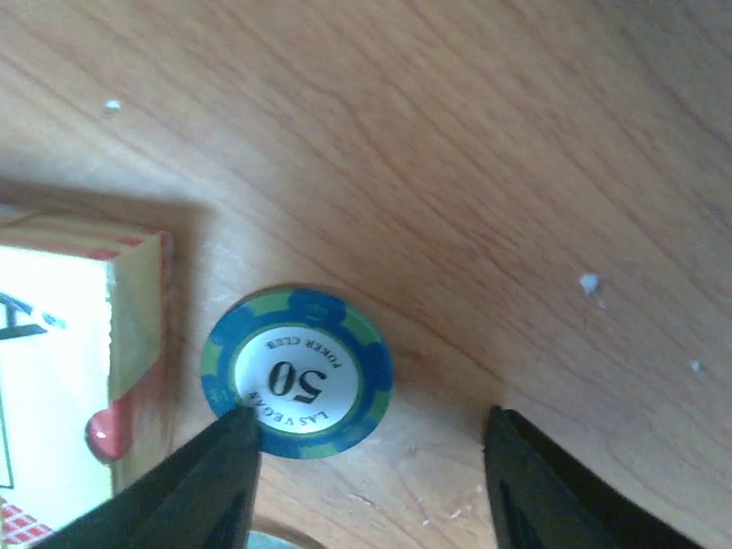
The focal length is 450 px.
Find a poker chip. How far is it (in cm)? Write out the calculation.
Location: (297, 371)
Opposite edges: (226, 314), (373, 429)
Size in pixels = sqrt((373 - 226)^2 + (429 - 314)^2) = 187 px
Real size ≈ 3.9 cm
Depth = focal length * real size / size in pixels = 450 * 3.9 / 187 = 9.4 cm
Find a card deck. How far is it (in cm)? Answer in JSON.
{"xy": [69, 378], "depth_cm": 7.3}
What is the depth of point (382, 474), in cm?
10.4
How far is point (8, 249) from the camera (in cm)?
6.8
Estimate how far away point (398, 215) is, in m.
0.084
